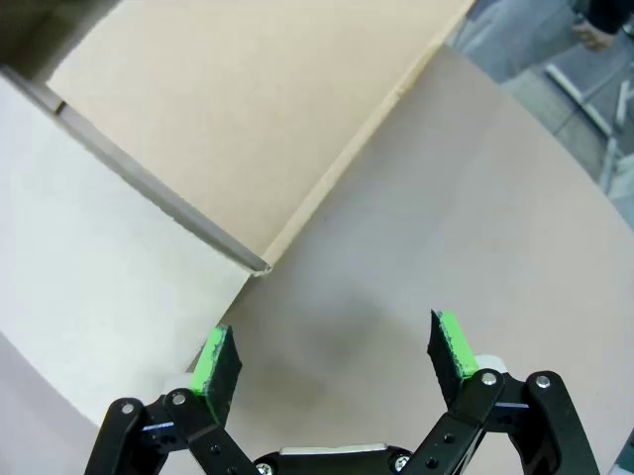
<question>In terms of distance from the camera, does the spot at pixel (412, 304) exceed the spot at pixel (224, 120)? Reply YES or NO.</question>
<answer>YES</answer>
<question>In terms of distance from the camera, does the spot at pixel (95, 434) exceed the spot at pixel (46, 131)? Reply YES or NO.</question>
<answer>YES</answer>
<question>How far back from the lens is the spot at pixel (330, 318)?</question>
<answer>24.2 centimetres</answer>
<question>Please tell me the depth of the spot at pixel (362, 256) as seen from the camera.</question>
<answer>25.0 centimetres</answer>
<question>Tell me the distance from the viewpoint to the spot at pixel (578, 285).</question>
<answer>27.1 centimetres</answer>
<question>how far away is the spot at pixel (412, 304) from the spot at pixel (578, 285)</question>
<answer>17.4 centimetres</answer>
<question>How much distance lies between the spot at pixel (224, 120) and the spot at pixel (362, 256), point to point?</question>
<answer>14.7 centimetres</answer>
<question>How much is the distance from the spot at pixel (95, 434) to the spot at pixel (46, 131)?</question>
<answer>21.9 centimetres</answer>
